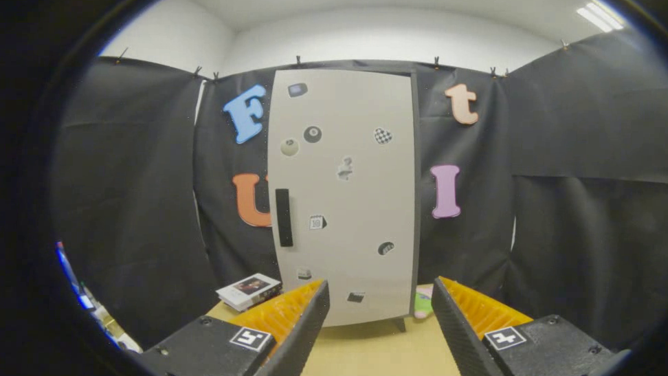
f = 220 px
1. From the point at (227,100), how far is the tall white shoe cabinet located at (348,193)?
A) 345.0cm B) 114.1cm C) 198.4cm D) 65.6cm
B)
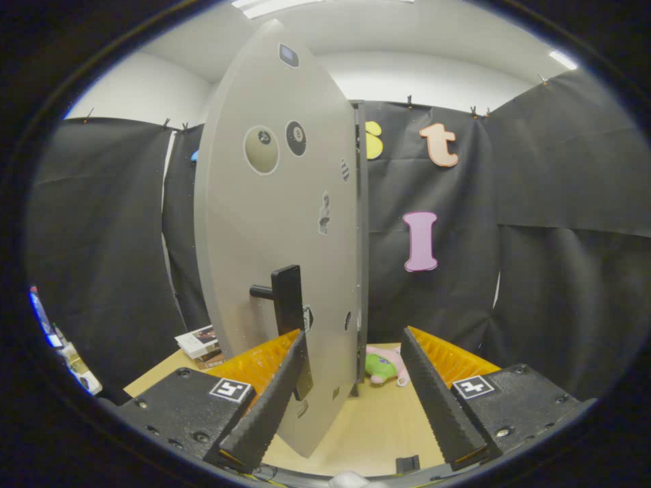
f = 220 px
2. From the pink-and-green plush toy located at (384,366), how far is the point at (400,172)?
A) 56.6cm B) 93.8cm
B)
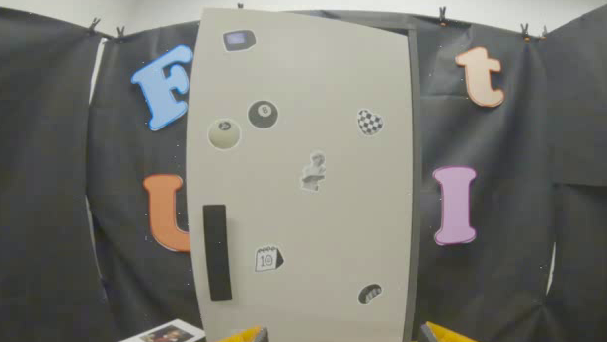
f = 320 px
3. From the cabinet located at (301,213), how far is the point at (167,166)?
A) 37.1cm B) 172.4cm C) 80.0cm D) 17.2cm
C)
